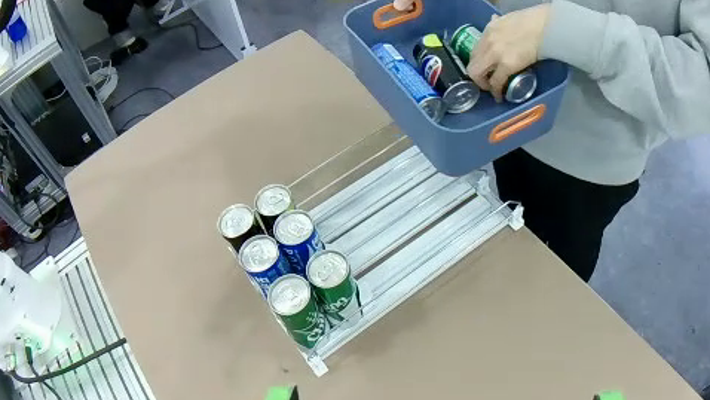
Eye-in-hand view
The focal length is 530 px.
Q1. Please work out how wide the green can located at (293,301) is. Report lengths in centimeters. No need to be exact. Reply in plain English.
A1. Just about 5cm.

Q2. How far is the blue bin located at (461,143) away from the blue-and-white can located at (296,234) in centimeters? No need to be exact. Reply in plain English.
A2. ~23cm

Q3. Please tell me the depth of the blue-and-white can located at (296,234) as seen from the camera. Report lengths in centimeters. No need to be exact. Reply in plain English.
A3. 64cm, roughly.

